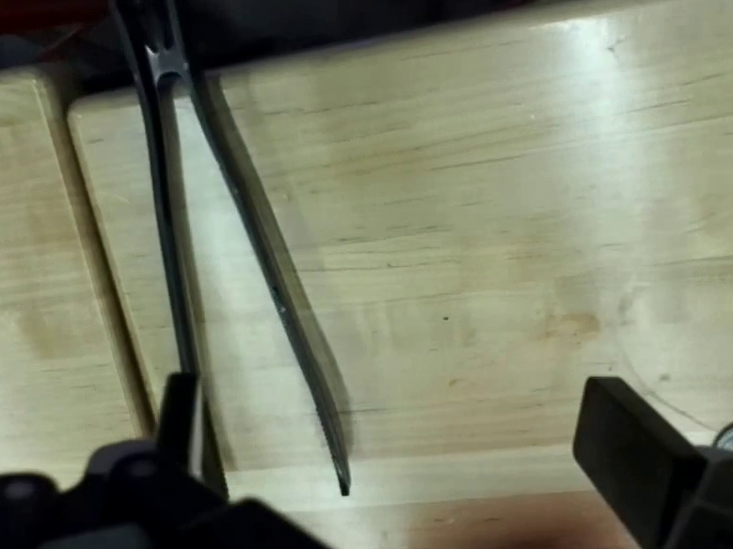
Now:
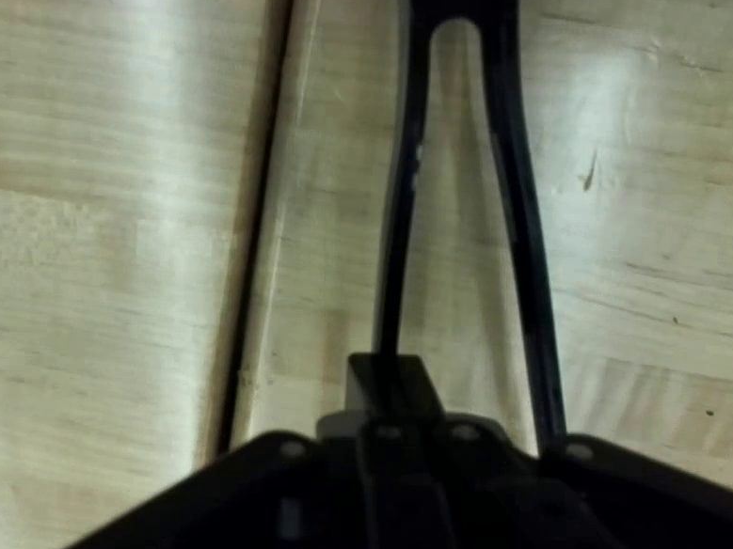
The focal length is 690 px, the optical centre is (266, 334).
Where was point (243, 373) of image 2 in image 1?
[146, 388]
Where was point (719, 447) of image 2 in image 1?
[466, 339]
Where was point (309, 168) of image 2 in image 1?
[124, 245]
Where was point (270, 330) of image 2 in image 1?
[146, 354]
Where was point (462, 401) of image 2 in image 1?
[285, 362]
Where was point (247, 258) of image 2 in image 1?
[115, 312]
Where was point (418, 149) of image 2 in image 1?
[174, 216]
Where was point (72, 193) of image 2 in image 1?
out of view
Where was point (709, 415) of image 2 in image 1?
[446, 319]
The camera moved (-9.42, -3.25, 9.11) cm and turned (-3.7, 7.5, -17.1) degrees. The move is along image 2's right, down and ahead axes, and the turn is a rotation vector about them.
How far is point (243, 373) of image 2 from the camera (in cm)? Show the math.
Same point in image 1: (146, 388)
Lens distortion: small
With the camera's turn undone = (146, 388) rotated by (3.7, -7.5, 17.1) degrees = (47, 292)
Disparity in x = 47 - 243 = -196 px
Pixels from centre = 47 - 266 = -219 px
Depth = (focal length * move right - pixels from centre * move ahead) / disparity = (690 * (-9.42) - (-219) * 9.11) / (-196) = (-6499.8 - (-1995.09)) / (-196) = -4504.71 / (-196) = 23.0 cm
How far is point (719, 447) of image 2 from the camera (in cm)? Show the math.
Same point in image 1: (466, 339)
Lens distortion: small
With the camera's turn undone = (466, 339) rotated by (3.7, -7.5, 17.1) degrees = (369, 339)
Disparity in x = 369 - 719 = -350 px
Pixels from centre = 369 - 266 = 103 px
Depth = (focal length * move right - pixels from centre * move ahead) / disparity = (690 * (-9.42) - 103 * 9.11) / (-350) = (-6499.8 - 938.33) / (-350) = -7438.13 / (-350) = 21.3 cm
